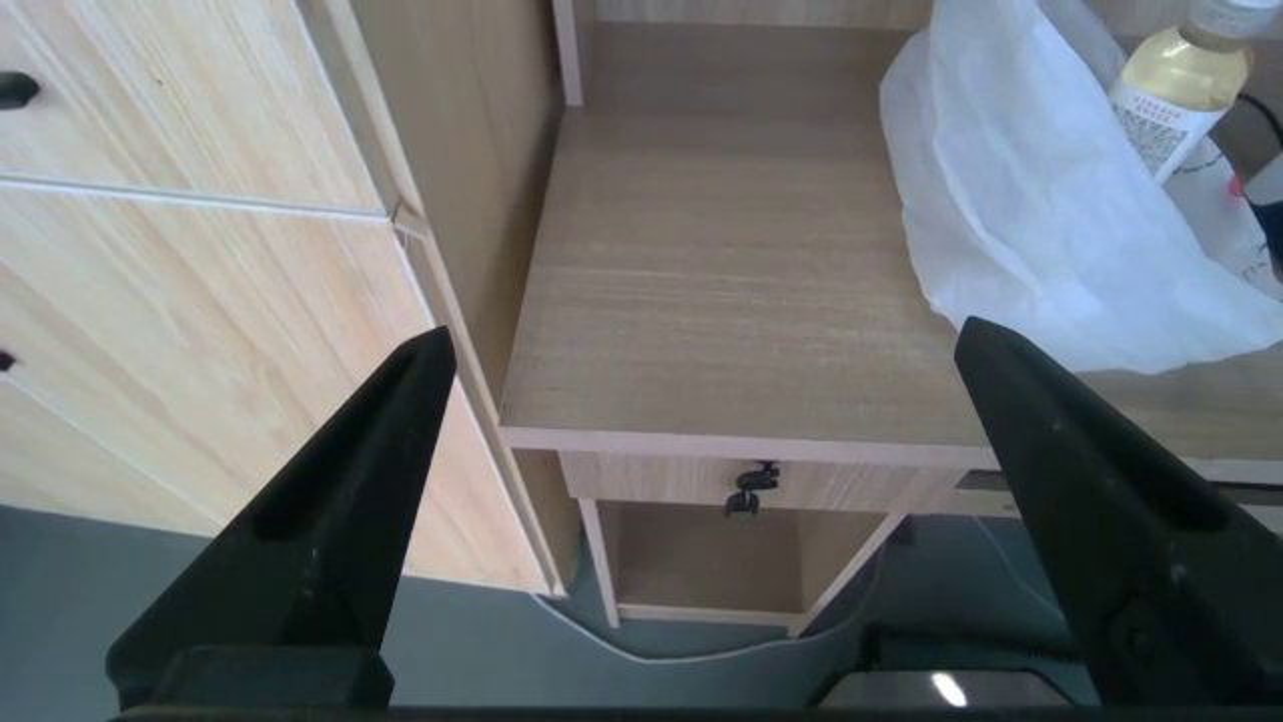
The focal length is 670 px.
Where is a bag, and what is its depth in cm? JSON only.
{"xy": [1043, 201], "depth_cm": 38.4}
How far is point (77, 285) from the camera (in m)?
0.450
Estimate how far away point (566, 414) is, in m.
0.405
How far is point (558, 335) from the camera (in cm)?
43.8
